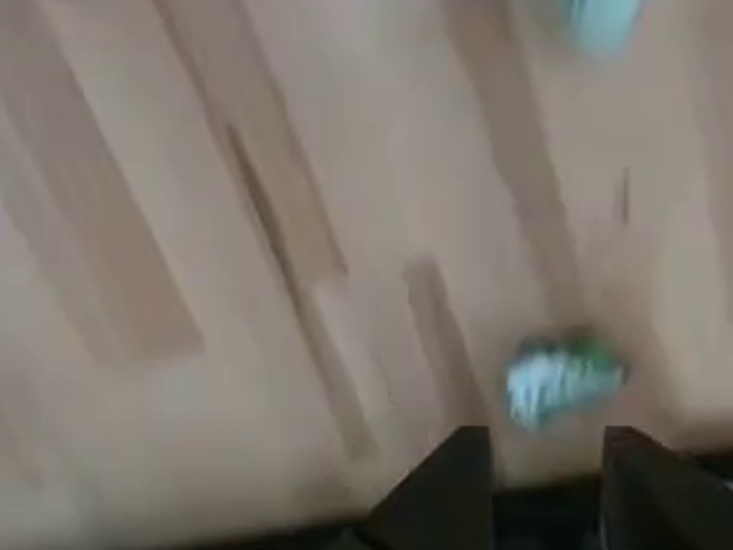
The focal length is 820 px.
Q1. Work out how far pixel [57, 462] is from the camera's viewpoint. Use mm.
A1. 345 millimeters

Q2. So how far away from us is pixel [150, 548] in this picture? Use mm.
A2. 358 millimeters

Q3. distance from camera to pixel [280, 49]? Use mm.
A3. 259 millimeters

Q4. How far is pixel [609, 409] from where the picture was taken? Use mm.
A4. 285 millimeters

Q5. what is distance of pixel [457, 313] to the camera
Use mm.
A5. 281 millimeters

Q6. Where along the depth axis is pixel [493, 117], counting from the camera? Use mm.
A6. 251 millimeters

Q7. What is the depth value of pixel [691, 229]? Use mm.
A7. 252 millimeters

